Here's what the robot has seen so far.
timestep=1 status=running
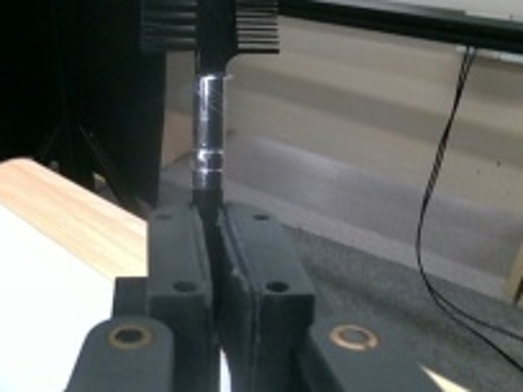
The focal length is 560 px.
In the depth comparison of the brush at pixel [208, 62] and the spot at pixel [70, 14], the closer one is the brush at pixel [208, 62].
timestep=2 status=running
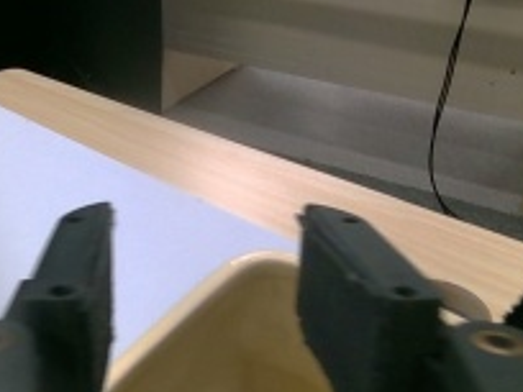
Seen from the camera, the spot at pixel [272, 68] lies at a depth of 62.3in.
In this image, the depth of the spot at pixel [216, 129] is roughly 72.4in.
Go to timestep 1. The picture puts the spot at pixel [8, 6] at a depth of 39.7in.
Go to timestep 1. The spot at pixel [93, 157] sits 51.6in from the camera.
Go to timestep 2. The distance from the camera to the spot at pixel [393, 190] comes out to 59.5in.
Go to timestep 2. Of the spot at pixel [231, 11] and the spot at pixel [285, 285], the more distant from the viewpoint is the spot at pixel [231, 11].
